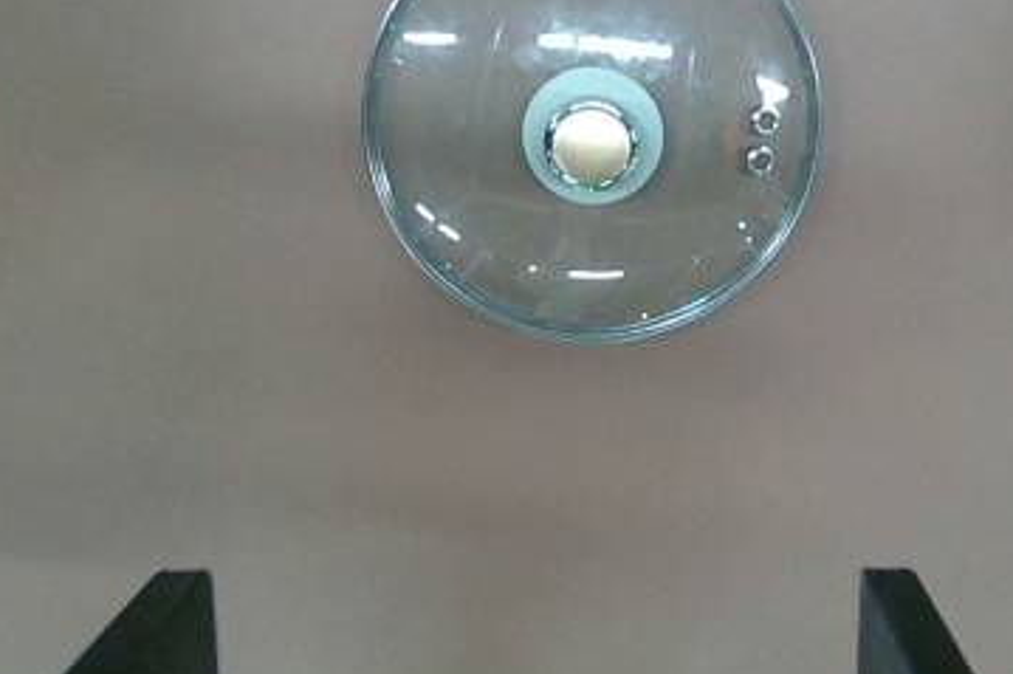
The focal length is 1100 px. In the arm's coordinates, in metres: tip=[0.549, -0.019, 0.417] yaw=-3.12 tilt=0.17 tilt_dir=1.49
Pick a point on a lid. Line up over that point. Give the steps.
Lid: pixel (591, 97)
Spot straight below the gripper: (601, 112)
Offset right in the image ≈ -0.005 m
Offset up in the image ≈ 0.007 m
Image right, in the arm's axes = (cos(yaw), sin(yaw)) = (cos(-3.12), sin(-3.12)) = (-1.000, -0.022)
Image up, in the arm's axes = (-sin(yaw), cos(yaw)) = (0.022, -1.000)
Move = offset right × image right + offset up × image up = -0.005 × (-1.000, -0.022) + 0.007 × (0.022, -1.000) = (0.005, -0.007) m
Goal = tip + move = (0.549, -0.019) + (0.005, -0.007) = (0.554, -0.026) m
Length of the move = √(0.005² + (-0.007)²) = 0.009 m
Lined up before the move (within 0.02 m)? 0.009 < 0.02, so yes
